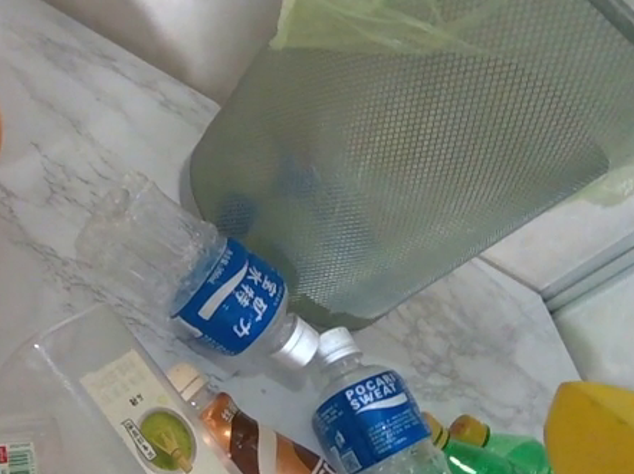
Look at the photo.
If only the right half of the picture were blacked out, would the green-tea label seen at <145, 443> be mostly blacked out too?
no
Turn the picture a quarter turn counterclockwise: would the Pocari Sweat bottle seen at <375, 430> be above or below the green-tea label seen at <145, 443>?
above
If one arm comes in from the left edge of the photo and another from the right, which arm is farther from the blue-labelled bottle seen at <219, 293>, left or right?
right
If the camera rolled a full turn around its lens axis, which side of the image would the bin seen at <447, 137> be on, left or right?
right
If an object at the centre and the bin seen at <447, 137> were listed from left to right, would the bin seen at <447, 137> be listed before or after the centre object?
after
Seen by the camera, which item is not farther right, the blue-labelled bottle seen at <219, 293> or the Pocari Sweat bottle seen at <375, 430>?
the blue-labelled bottle
